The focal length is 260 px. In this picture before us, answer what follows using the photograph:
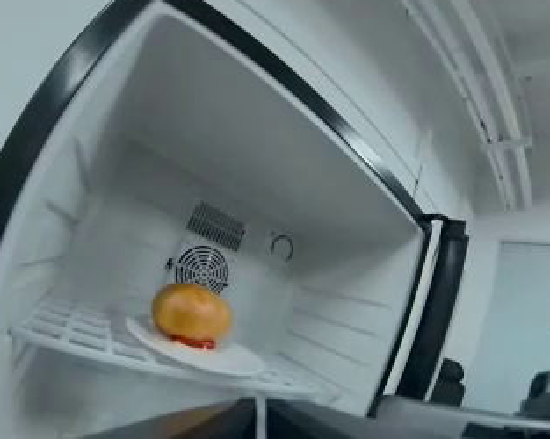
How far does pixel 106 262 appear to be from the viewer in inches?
11.50

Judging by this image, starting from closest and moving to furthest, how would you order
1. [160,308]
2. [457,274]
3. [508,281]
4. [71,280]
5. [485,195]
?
[160,308]
[71,280]
[457,274]
[508,281]
[485,195]

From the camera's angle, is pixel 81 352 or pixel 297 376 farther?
pixel 297 376

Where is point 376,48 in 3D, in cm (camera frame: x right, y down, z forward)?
(63.3, -109.4, 153.0)

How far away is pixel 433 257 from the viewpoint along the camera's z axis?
1.043 feet

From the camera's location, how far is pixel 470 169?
237.8 centimetres

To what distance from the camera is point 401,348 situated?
0.282 meters

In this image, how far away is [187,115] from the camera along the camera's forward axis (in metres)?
0.255

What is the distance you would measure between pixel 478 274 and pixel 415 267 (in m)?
2.653

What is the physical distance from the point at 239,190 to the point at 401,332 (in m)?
0.292

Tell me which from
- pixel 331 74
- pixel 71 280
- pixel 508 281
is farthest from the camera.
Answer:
pixel 508 281

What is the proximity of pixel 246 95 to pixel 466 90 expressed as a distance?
1.989 meters

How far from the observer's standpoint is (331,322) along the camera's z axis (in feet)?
1.192

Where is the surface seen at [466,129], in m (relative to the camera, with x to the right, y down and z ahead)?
(1.708, -0.872, 2.120)

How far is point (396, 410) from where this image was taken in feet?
0.371

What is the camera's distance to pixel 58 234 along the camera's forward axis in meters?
0.184

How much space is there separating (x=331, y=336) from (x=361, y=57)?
5.264ft

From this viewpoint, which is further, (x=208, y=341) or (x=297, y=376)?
(x=297, y=376)

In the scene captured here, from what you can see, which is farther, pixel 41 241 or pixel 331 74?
pixel 331 74

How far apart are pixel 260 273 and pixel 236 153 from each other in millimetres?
203

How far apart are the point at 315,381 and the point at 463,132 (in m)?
2.723

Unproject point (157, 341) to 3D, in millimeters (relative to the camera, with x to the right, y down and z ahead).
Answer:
(-103, 103, 200)

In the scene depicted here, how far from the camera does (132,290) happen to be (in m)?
0.307
